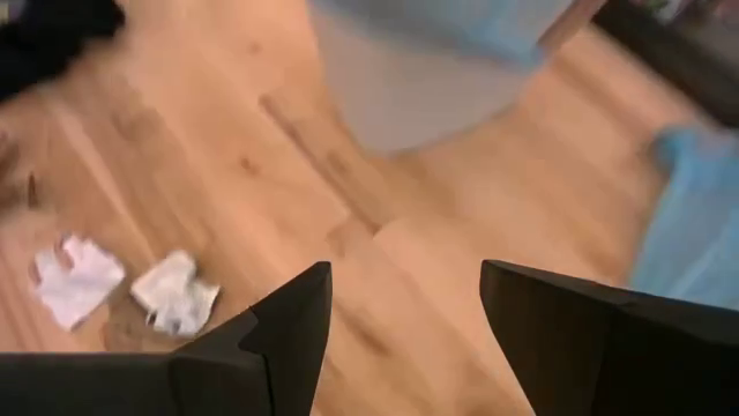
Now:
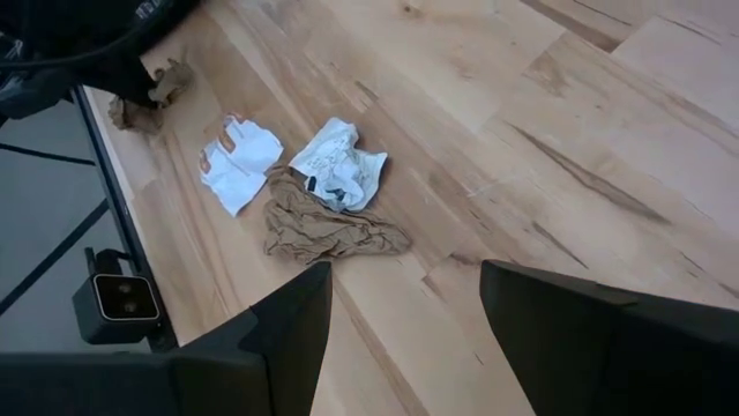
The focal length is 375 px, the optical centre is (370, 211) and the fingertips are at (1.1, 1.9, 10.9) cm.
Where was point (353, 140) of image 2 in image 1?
[192, 274]
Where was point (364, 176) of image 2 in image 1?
[198, 309]
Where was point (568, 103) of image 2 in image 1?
[347, 267]
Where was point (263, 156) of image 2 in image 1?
[104, 279]
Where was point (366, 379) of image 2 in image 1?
out of view
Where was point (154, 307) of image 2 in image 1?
out of view
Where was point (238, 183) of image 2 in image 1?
[74, 300]
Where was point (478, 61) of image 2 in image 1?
[294, 222]
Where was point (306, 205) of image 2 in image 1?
[145, 330]
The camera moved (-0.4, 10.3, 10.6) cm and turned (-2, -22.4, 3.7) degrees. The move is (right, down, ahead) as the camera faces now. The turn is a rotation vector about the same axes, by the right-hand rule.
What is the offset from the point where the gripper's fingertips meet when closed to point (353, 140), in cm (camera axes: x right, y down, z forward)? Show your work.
Match in image 1: (192, 274)
Lens distortion: small
Corrected for the turn = (192, 274) rotated by (2, 22.4, -3.7) degrees = (354, 261)
Disparity in y = 261 - 140 = 121 px
Pixels from centre = 261 - 211 = 50 px
Depth = (focal length * move down - pixels from centre * move ahead) / disparity = (375 * 10.3 - 50 * 10.6) / 121 = (3862.5 - 530) / 121 = 3332.5 / 121 = 27.5 cm
Right of the camera = (x - centre x) * depth / focal length = (353 - 370) * 27.5 / 375 = -1.2 cm
Down from the camera = (y - centre y) * depth / focal length = (140 - 211) * 27.5 / 375 = -5.2 cm
Offset = (right, down, depth) - fingertips = (-1.2, -5.2, 27.5) - (1.1, 1.9, 10.9) = (-2.3, -7.1, 16.6) cm
Is that point where the fingertips would close? no
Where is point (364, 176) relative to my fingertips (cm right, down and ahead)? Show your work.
Match in image 1: (198, 309)
Lens distortion: small
Corrected for the turn = (198, 309) rotated by (2, 22.4, -3.7) degrees = (361, 292)
Disparity in y = 292 - 176 = 116 px
Pixels from centre = 292 - 211 = 81 px
Depth = (focal length * move down - pixels from centre * move ahead) / disparity = (375 * 10.3 - 81 * 10.6) / 116 = (3862.5 - 858.6) / 116 = 3003.9 / 116 = 25.9 cm
Right of the camera = (x - centre x) * depth / focal length = (364 - 370) * 25.9 / 375 = -0.4 cm
Down from the camera = (y - centre y) * depth / focal length = (176 - 211) * 25.9 / 375 = -2.4 cm
Offset = (right, down, depth) - fingertips = (-0.4, -2.4, 25.9) - (1.1, 1.9, 10.9) = (-1.5, -4.3, 15.0) cm
Is that point where the fingertips would close? no
